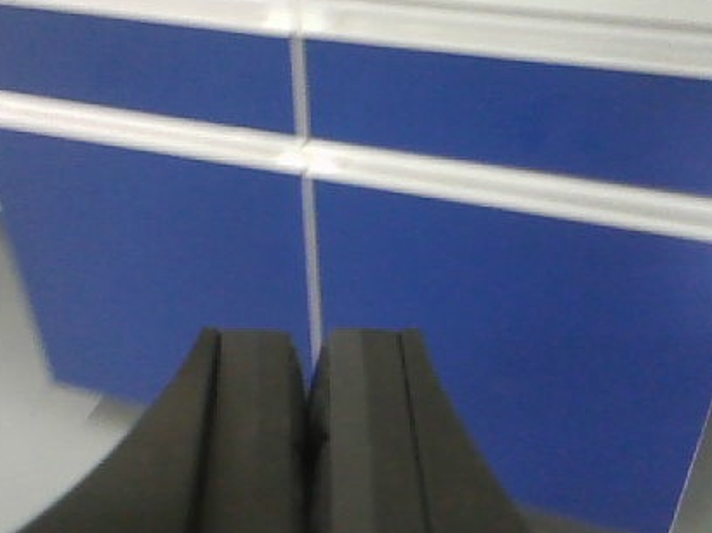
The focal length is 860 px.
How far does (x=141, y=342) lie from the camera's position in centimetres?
106.0

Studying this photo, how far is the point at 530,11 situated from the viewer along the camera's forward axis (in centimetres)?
62.3

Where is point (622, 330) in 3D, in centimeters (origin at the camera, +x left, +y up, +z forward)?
(-24.6, -5.8, 82.2)

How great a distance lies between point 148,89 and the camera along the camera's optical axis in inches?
31.26

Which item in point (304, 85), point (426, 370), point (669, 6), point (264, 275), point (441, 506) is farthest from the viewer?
point (264, 275)

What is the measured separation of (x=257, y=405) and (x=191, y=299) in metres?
0.892

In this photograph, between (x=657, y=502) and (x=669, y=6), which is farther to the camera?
(x=657, y=502)

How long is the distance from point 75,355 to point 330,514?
110.2 centimetres

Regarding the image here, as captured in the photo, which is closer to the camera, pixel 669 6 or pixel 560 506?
pixel 669 6

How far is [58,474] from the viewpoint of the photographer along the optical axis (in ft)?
3.986

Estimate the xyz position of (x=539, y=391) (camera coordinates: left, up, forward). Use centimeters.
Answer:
(-18.7, -12.6, 91.1)

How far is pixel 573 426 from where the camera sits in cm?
93.3

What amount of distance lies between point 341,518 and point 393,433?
0.050 feet

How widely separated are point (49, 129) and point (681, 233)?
2.007 feet

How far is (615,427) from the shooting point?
91.8 cm

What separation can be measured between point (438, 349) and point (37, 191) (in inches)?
18.52

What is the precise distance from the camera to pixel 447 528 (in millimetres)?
81

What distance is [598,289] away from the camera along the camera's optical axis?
797 millimetres

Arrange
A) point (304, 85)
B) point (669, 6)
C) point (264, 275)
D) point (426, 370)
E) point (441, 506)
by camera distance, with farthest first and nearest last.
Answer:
point (264, 275), point (304, 85), point (669, 6), point (426, 370), point (441, 506)

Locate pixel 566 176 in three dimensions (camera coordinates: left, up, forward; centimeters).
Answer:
(-17.8, 7.7, 73.0)

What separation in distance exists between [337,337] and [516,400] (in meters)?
0.843

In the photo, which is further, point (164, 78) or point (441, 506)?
point (164, 78)

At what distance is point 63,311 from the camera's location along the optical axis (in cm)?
106.7
